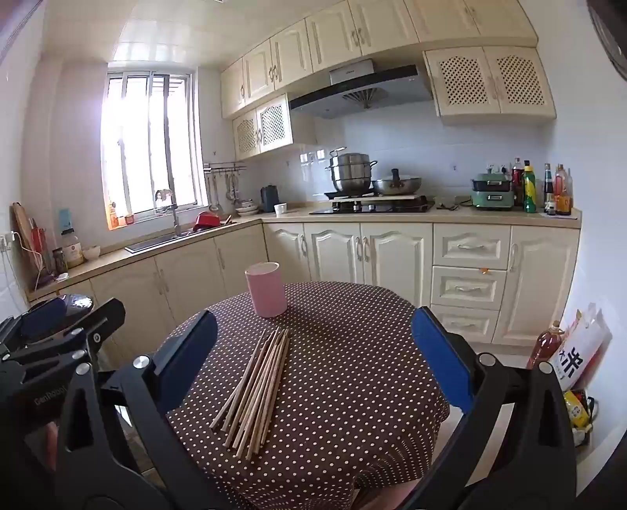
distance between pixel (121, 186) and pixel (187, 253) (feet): 3.1
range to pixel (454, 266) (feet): 3.6
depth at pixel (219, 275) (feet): 5.1
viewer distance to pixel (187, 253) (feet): 4.4
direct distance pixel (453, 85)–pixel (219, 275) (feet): 6.3
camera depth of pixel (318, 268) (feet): 5.4
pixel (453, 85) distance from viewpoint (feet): 3.3
